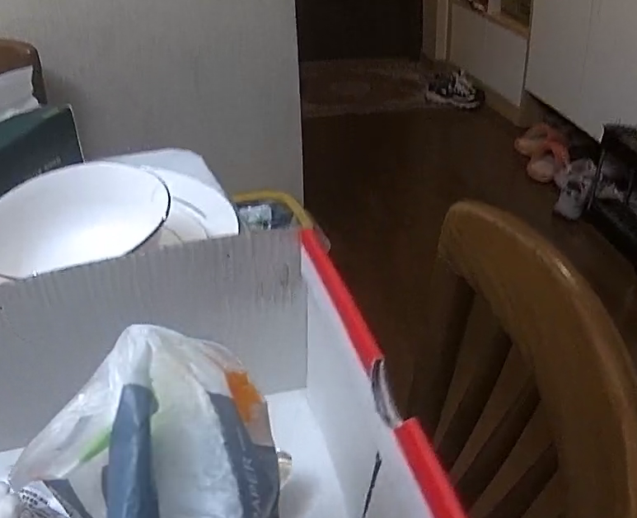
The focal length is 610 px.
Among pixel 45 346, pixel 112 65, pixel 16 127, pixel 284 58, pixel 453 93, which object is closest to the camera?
pixel 45 346

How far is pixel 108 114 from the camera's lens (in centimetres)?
119.3

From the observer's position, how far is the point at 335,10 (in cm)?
280.3

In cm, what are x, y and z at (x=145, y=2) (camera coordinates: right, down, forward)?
(-30.5, -51.2, 109.5)

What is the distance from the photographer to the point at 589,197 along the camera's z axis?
1951mm

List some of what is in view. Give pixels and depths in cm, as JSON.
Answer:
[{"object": "blue-and-white packet", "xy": [203, 510], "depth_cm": 9.7}]

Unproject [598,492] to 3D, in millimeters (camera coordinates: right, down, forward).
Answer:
(157, 114, 291)

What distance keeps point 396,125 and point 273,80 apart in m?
1.26

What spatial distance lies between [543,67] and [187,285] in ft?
7.65

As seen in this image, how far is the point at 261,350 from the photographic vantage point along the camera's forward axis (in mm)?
313

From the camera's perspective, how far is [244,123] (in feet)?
4.31

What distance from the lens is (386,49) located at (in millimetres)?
3009

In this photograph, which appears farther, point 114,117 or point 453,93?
point 453,93

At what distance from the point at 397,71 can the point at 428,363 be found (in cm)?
257.9

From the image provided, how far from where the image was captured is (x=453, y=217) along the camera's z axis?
0.49 metres

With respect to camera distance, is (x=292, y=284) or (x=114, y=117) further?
(x=114, y=117)

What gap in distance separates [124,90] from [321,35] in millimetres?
1870

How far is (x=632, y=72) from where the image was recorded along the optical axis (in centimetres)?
178.0
